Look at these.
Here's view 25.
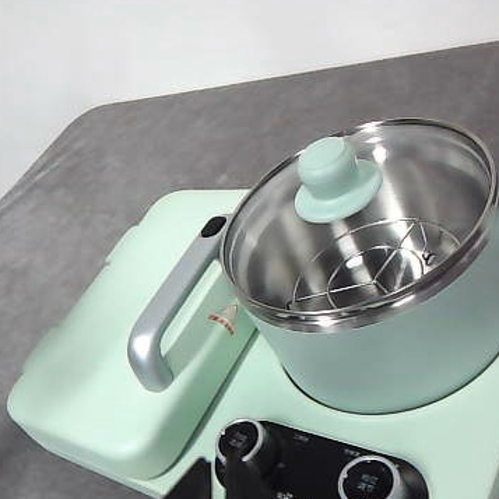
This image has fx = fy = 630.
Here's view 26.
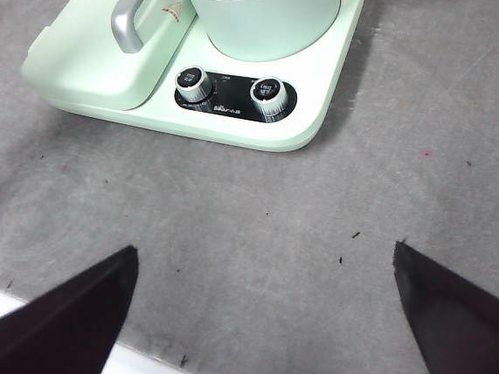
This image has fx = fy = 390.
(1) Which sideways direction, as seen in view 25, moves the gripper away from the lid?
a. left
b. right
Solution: a.
